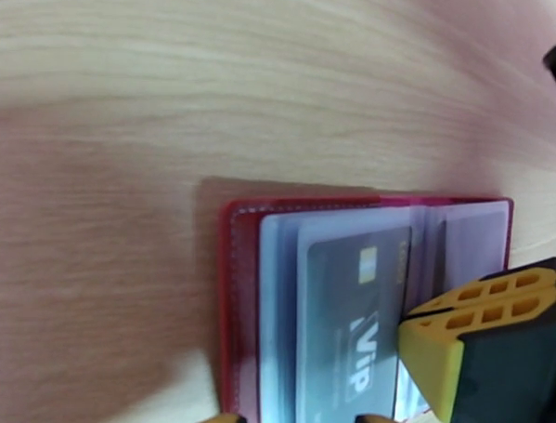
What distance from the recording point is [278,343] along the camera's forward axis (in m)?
0.110

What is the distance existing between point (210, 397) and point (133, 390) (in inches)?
0.96

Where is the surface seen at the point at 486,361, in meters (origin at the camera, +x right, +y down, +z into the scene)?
(0.062, 0.043, 0.097)

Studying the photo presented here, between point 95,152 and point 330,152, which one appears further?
point 330,152

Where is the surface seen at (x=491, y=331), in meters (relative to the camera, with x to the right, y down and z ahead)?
(0.063, 0.034, 0.098)

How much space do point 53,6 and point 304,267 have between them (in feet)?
0.333

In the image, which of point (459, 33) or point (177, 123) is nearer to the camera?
point (177, 123)

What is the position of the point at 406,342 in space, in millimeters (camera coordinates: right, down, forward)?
(47, 47, 131)

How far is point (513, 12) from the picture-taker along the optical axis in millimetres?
183

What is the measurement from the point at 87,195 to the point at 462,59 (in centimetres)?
16.2

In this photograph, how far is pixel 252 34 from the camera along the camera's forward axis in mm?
105

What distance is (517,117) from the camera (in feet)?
0.610

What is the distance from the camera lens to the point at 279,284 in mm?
109

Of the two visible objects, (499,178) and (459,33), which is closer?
(459,33)

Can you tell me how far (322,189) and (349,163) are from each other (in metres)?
0.014

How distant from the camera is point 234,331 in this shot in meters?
0.107

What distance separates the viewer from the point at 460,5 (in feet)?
0.504

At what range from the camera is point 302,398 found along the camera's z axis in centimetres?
11.3

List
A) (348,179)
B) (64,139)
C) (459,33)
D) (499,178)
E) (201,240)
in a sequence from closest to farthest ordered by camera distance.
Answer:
(64,139)
(201,240)
(348,179)
(459,33)
(499,178)

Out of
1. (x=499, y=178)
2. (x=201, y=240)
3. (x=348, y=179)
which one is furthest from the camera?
(x=499, y=178)

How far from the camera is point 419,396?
152mm

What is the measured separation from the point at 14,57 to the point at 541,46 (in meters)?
0.294
